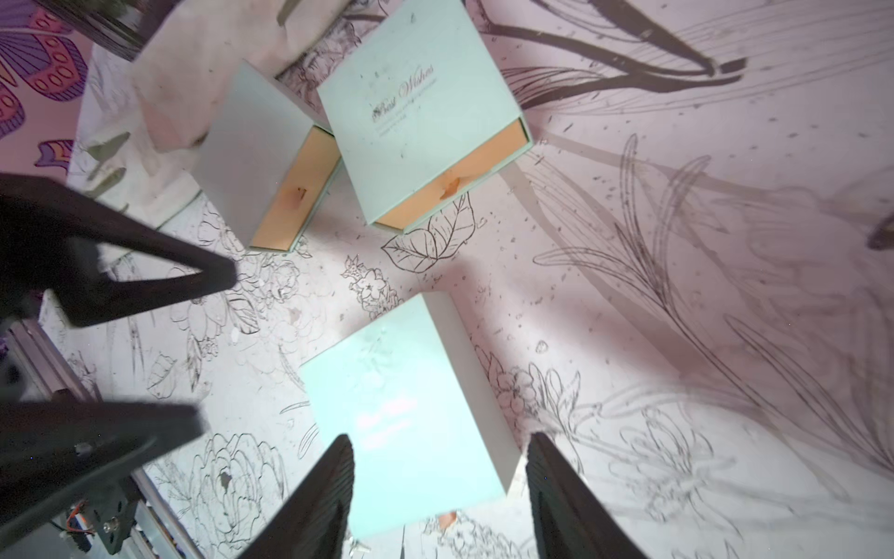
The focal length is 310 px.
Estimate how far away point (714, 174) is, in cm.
13.7
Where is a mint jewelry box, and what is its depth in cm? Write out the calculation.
Position in the image: (268, 154)
Endpoints: (227, 224), (299, 100)
Apparent size = sqrt((299 - 227)^2 + (224 - 100)^2) = 143 px
Real size: about 9.3 cm
Distance from the camera = focal length * real size / apparent size = 310 * 9.3 / 143 = 20.2 cm
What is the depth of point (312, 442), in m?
0.23
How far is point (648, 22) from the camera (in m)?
0.15
